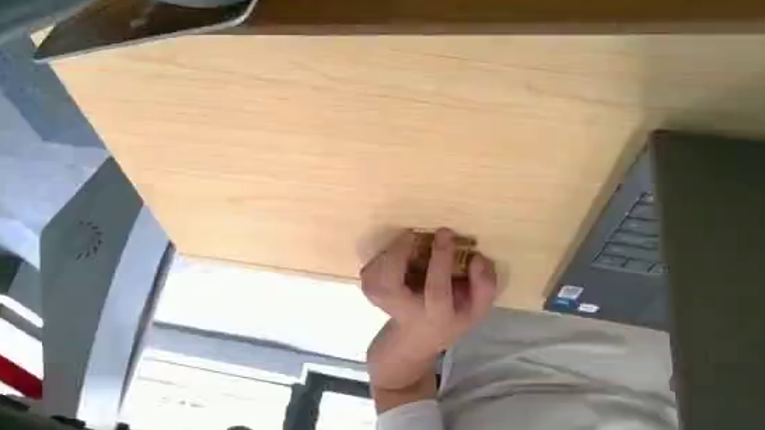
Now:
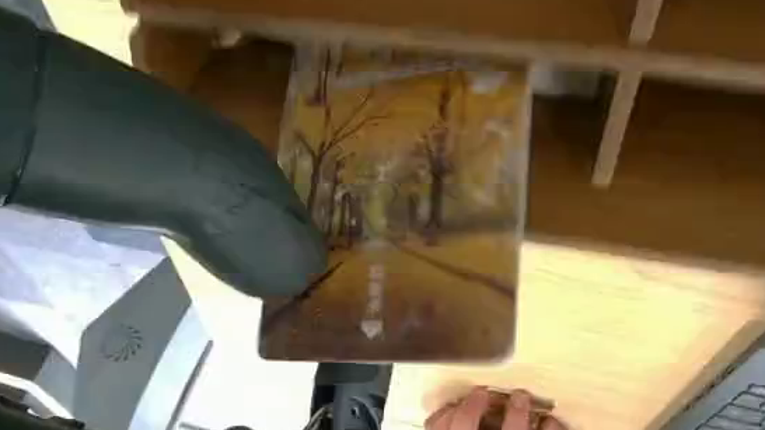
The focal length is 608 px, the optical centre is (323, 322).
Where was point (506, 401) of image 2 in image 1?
[431, 240]
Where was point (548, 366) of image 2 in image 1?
[463, 201]
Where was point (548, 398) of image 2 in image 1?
[469, 234]
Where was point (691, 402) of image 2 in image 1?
[597, 223]
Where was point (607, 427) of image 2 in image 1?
[529, 260]
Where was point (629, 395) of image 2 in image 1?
[543, 224]
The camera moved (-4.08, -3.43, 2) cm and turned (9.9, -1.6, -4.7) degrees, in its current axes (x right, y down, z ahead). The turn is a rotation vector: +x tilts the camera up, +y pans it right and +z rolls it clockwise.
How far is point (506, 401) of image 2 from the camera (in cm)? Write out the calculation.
Same point in image 1: (431, 240)
Lens distortion: small
With the camera's turn undone = (431, 240) rotated by (-9.9, 1.6, 4.7) degrees = (450, 355)
Disparity in x = 450 - 506 = -56 px
Pixels from centre = 450 - 323 = 127 px
Depth = (focal length * move right - pixels from centre * move ahead) / disparity = (608 * (-4.08) - 127 * 2) / (-56) = (-2480.64 - 254) / (-56) = -2734.64 / (-56) = 48.8 cm
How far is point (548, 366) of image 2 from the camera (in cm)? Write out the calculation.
Same point in image 1: (463, 201)
Lens distortion: small
With the camera's turn undone = (463, 201) rotated by (-9.9, 1.6, 4.7) degrees = (483, 319)
Disparity in x = 483 - 548 = -65 px
Pixels from centre = 483 - 323 = 160 px
Depth = (focal length * move right - pixels from centre * move ahead) / disparity = (608 * (-4.08) - 160 * 2) / (-65) = (-2480.64 - 320) / (-65) = -2800.64 / (-65) = 43.1 cm
